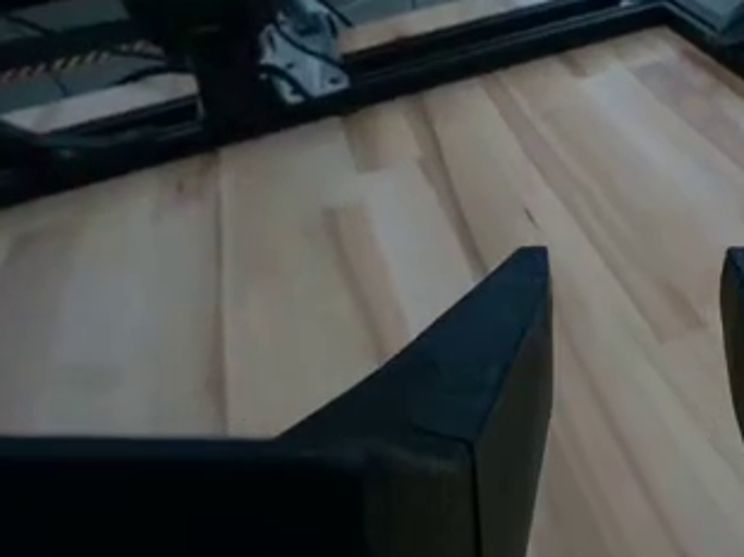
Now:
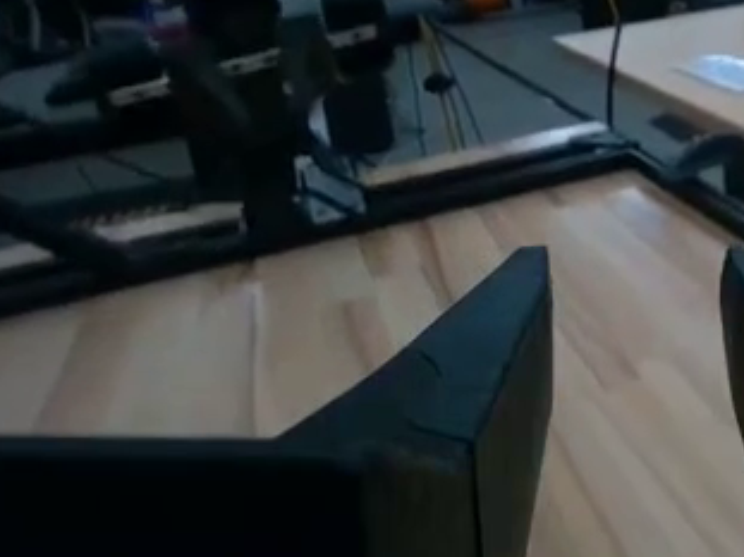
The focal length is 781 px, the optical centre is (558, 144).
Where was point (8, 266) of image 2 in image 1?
out of view
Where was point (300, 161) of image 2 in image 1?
[264, 32]
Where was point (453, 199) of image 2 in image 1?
[452, 68]
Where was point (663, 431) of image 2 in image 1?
hidden
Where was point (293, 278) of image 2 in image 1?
[265, 174]
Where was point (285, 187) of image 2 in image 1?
[248, 62]
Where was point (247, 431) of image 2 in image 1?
[216, 396]
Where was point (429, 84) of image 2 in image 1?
out of view
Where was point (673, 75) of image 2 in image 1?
out of view
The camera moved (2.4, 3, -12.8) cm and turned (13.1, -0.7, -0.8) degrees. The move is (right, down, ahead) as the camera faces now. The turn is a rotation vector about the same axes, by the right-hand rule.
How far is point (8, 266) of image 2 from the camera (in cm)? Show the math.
Match in image 1: out of view, so can't triangulate
Estimated depth: about 71.9 cm
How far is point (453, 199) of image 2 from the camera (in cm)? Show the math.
Match in image 1: (452, 68)
Lens distortion: small
With the camera's turn undone = (452, 68) rotated by (-13.1, 0.7, 0.8) degrees = (461, 246)
Shift in y = 246 - 199 = 47 px
Pixels from centre = 246 - 144 = 102 px
Depth = (focal length * move down - pixels from centre * move ahead) / shift = (781 * 3 - 102 * (-12.8)) / 47 = (2343 - (-1305.6)) / 47 = 3648.6 / 47 = 77.6 cm
